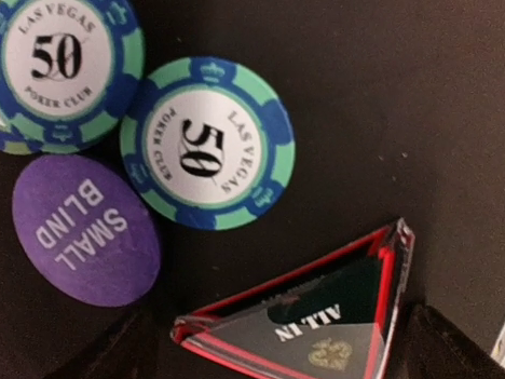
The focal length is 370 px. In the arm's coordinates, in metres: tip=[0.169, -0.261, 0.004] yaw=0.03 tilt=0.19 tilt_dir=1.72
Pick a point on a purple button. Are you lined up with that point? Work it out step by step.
Purple button: pixel (85, 230)
Where the gripper would land: (281, 328)
Gap right in the picture ~ -0.050 m
Gap up in the picture ~ 0.032 m
Picture right, in the arm's axes = (cos(yaw), sin(yaw)) = (cos(0.03), sin(0.03)) = (1.000, 0.030)
Picture up, in the arm's axes = (-sin(yaw), cos(yaw)) = (-0.030, 1.000)
Move = gap right * picture right + gap up * picture up = -0.050 * (1.000, 0.030) + 0.032 * (-0.030, 1.000) = (-0.051, 0.030) m
Goal = tip + move = (0.169, -0.261) + (-0.051, 0.030) = (0.118, -0.231) m
Length of the move = sqrt((-0.051)**2 + 0.030**2) = 0.059 m
Lined up (within 0.02 m)? 0.059 >= 0.02, so no
